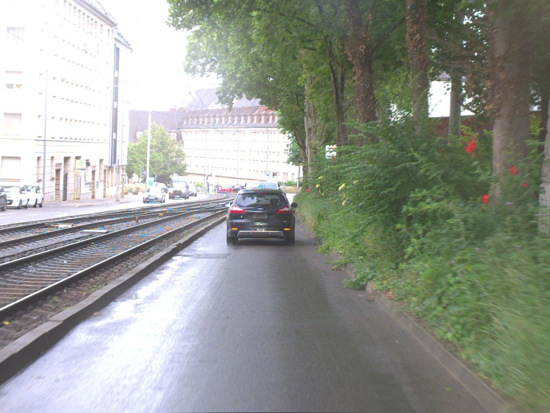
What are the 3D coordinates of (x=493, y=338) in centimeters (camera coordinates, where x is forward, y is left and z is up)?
(906, -167, -100)

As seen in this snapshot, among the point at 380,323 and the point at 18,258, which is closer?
the point at 380,323

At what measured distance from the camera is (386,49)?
4046 cm

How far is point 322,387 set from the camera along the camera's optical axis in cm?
913

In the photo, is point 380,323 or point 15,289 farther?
point 15,289

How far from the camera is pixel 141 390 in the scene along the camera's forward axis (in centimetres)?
884

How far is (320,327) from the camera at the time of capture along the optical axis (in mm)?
12785

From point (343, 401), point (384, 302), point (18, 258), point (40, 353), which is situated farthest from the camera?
point (18, 258)

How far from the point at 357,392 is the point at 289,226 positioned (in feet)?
69.7

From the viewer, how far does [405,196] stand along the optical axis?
18.9 m

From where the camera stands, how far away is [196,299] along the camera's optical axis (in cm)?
1611

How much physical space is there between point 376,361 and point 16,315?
15.9 feet

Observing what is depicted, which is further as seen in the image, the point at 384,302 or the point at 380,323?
the point at 384,302

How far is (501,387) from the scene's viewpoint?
8.08 m

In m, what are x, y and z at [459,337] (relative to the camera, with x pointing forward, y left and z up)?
(10.58, -1.65, -1.16)

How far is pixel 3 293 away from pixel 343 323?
6.29 meters

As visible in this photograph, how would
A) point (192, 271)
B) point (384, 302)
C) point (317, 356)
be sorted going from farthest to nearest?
point (192, 271), point (384, 302), point (317, 356)

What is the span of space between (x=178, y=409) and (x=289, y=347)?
3332 millimetres

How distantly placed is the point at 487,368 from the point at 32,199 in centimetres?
6266

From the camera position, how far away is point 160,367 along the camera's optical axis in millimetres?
9926

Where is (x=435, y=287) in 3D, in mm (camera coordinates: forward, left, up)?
(12894, -1756, -878)

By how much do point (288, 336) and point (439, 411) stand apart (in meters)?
3.99

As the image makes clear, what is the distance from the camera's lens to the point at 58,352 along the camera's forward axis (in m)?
10.9
